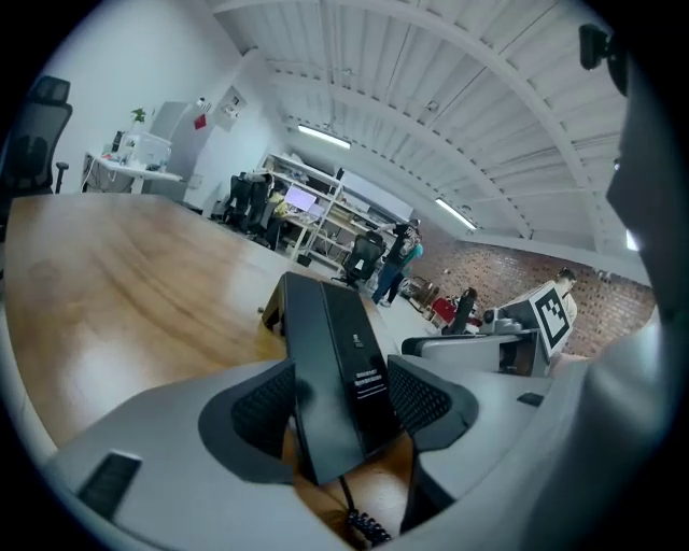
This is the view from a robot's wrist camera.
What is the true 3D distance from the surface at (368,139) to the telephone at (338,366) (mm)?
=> approximately 3835 mm
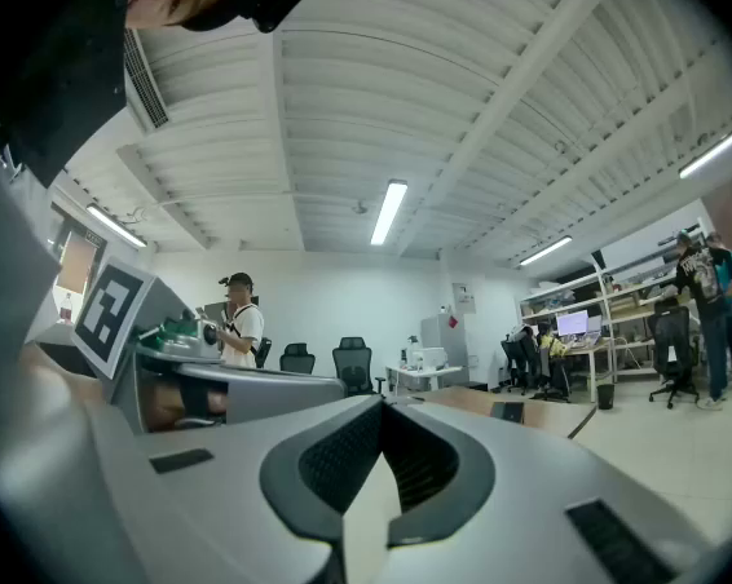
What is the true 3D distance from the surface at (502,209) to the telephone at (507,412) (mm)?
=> approximately 2940 mm
